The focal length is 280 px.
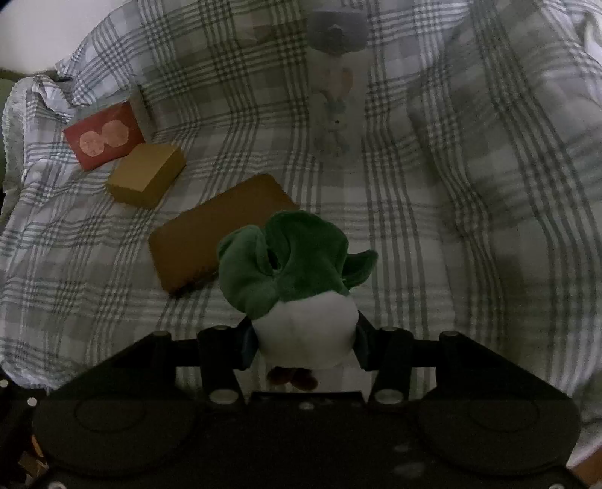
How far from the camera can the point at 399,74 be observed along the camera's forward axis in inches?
12.15

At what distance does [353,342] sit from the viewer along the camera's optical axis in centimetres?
11.1

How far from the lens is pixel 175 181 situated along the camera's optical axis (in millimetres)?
336

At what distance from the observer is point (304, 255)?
0.393 ft

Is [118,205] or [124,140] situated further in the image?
[124,140]

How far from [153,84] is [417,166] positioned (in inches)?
16.37

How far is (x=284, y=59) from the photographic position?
1.048 ft

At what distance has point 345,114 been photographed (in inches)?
10.75

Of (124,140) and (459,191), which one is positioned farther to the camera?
(124,140)

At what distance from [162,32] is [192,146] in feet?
0.65

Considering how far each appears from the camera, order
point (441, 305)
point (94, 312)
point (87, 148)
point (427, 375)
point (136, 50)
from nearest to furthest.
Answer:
point (427, 375) < point (441, 305) < point (94, 312) < point (136, 50) < point (87, 148)

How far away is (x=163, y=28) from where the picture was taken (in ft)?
0.90

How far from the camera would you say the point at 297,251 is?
0.395 ft

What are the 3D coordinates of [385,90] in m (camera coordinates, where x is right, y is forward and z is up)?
(0.103, 0.322, 0.210)

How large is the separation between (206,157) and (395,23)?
0.31 meters

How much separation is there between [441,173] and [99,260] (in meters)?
0.40

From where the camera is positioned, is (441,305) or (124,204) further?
(124,204)

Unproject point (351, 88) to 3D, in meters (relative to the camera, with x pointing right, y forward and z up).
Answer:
(0.044, 0.247, 0.160)

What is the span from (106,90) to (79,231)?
0.26m

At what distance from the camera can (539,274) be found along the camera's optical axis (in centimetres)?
15.0

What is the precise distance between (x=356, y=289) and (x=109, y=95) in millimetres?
502

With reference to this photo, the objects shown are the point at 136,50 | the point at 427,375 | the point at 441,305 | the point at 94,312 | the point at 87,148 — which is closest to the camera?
the point at 427,375

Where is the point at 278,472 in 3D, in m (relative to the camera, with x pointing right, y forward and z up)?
(-0.005, 0.037, -0.039)
